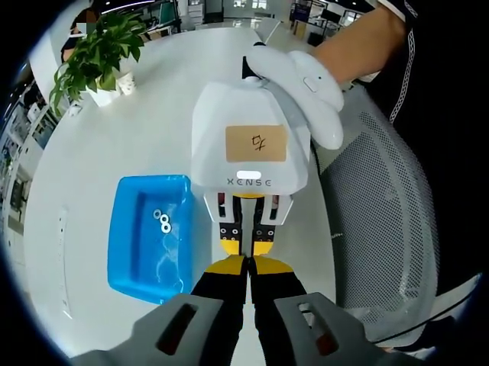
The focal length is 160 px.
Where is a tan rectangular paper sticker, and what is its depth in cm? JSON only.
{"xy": [248, 142], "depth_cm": 6.6}
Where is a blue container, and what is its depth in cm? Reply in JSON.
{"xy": [148, 259], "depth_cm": 19.0}
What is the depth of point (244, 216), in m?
0.24
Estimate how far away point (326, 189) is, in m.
0.30
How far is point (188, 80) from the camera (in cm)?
39.9
